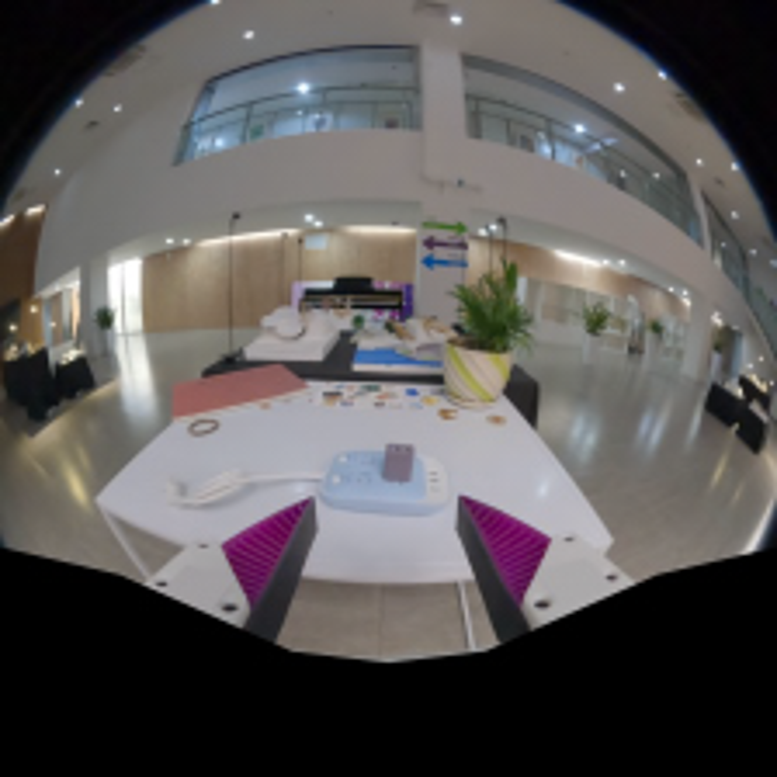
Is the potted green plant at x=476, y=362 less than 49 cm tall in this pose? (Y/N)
Y
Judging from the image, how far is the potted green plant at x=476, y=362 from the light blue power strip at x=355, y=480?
39.8 cm
